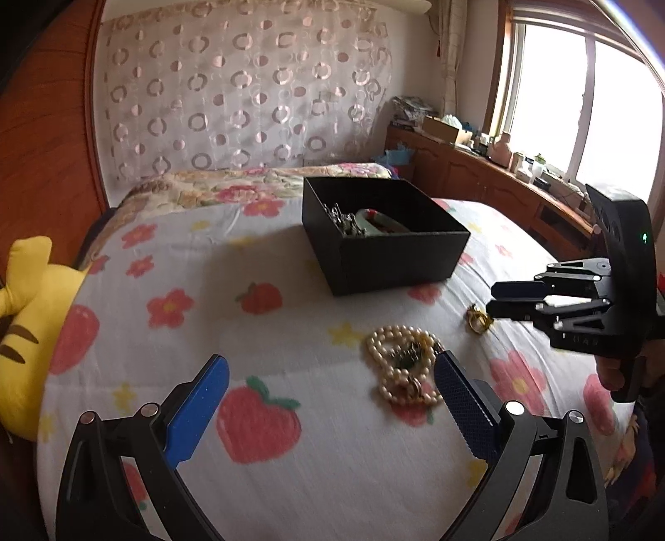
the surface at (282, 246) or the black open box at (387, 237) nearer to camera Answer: The black open box at (387, 237) is nearer.
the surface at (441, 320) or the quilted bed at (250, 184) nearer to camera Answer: The surface at (441, 320) is nearer.
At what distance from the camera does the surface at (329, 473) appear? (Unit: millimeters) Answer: The surface at (329, 473) sits about 108 millimeters away.
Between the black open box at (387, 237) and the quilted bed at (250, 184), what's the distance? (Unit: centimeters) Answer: Estimated: 107.9 centimeters.
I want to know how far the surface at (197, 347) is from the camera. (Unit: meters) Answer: 0.156 meters, roughly.
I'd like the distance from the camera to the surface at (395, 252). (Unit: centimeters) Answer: Estimated at 19.3 centimeters.
